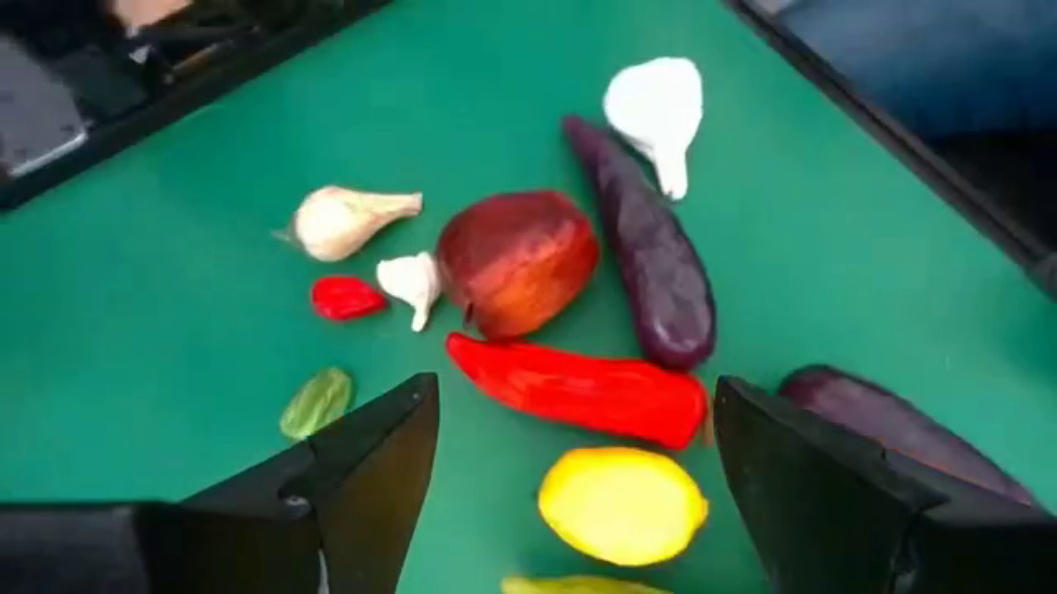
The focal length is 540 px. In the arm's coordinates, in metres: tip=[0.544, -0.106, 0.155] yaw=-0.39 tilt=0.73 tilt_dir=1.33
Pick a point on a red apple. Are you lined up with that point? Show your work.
Red apple: at (516, 276)
Where the gripper would land if lowered vertically: (600, 455)
Offset right in the image ≈ -0.033 m
Offset up in the image ≈ 0.076 m
Image right, in the arm's axes = (cos(yaw), sin(yaw)) = (cos(-0.39), sin(-0.39)) = (0.925, -0.380)
Image up, in the arm's axes = (-sin(yaw), cos(yaw)) = (0.380, 0.925)
Move = offset right * image right + offset up * image up = -0.033 * (0.925, -0.380) + 0.076 * (0.380, 0.925) = (-0.002, 0.083) m
Target = tip + move = (0.544, -0.106) + (-0.002, 0.083) = (0.542, -0.023) m
Length of the move = sqrt((-0.002)^2 + 0.083^2) = 0.083 m
Lined up (within 0.02 m)? 0.083 >= 0.02, so no
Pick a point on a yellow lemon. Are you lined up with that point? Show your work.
Yellow lemon: at (623, 505)
Where the gripper would land if lowered vertically: (600, 455)
Offset right in the image ≈ 0.008 m
Offset up in the image ≈ -0.020 m
Image right, in the arm's axes = (cos(yaw), sin(yaw)) = (cos(-0.39), sin(-0.39)) = (0.925, -0.380)
Image up, in the arm's axes = (-sin(yaw), cos(yaw)) = (0.380, 0.925)
Move = offset right * image right + offset up * image up = 0.008 * (0.925, -0.380) + (-0.020) * (0.380, 0.925) = (0.000, -0.022) m
Target = tip + move = (0.544, -0.106) + (0.000, -0.022) = (0.544, -0.128) m
Length of the move = sqrt(0.000^2 + (-0.022)^2) = 0.022 m
Lined up (within 0.02 m)? 0.022 >= 0.02, so no
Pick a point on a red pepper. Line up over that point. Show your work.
Red pepper: at (577, 383)
Where the gripper would land if lowered vertically: (600, 455)
Offset right in the image ≈ -0.009 m
Offset up in the image ≈ 0.033 m
Image right, in the arm's axes = (cos(yaw), sin(yaw)) = (cos(-0.39), sin(-0.39)) = (0.925, -0.380)
Image up, in the arm's axes = (-sin(yaw), cos(yaw)) = (0.380, 0.925)
Move = offset right * image right + offset up * image up = -0.009 * (0.925, -0.380) + 0.033 * (0.380, 0.925) = (0.004, 0.034) m
Target = tip + move = (0.544, -0.106) + (0.004, 0.034) = (0.548, -0.072) m
Length of the move = sqrt(0.004^2 + 0.034^2) = 0.034 m
Lined up before moving (within 0.02 m)? 0.034 >= 0.02, so no
